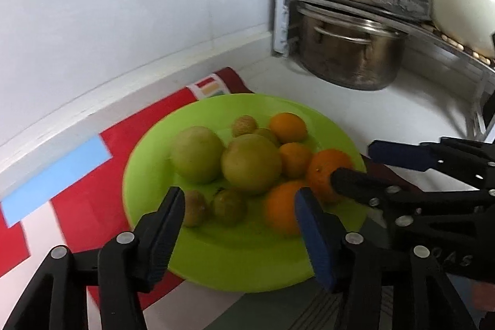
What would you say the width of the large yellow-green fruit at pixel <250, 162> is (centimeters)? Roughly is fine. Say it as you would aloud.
five centimetres
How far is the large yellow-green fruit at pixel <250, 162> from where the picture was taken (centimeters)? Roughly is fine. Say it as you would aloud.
eighteen centimetres
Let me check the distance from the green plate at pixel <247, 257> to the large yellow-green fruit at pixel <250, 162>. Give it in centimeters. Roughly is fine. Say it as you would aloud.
seven centimetres
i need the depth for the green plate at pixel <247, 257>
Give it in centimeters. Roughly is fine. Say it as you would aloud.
fifteen centimetres
